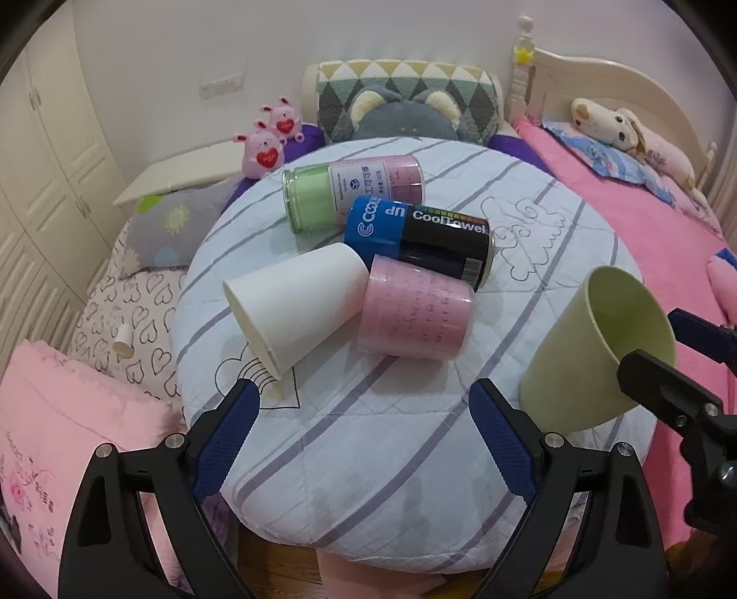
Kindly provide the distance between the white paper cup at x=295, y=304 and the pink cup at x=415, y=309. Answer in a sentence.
I'd say 0.068 m.

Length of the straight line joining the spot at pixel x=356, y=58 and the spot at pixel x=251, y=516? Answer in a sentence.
My estimate is 1.281 m.

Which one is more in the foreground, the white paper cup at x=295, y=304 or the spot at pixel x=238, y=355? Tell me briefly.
The white paper cup at x=295, y=304, it seems.

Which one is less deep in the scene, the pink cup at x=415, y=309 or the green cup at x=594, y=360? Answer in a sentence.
The green cup is the nearer one.

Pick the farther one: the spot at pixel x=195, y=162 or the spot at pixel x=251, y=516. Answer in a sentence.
I'd go with the spot at pixel x=195, y=162.

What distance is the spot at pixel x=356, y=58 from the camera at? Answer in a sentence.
I'd estimate 0.801 m.

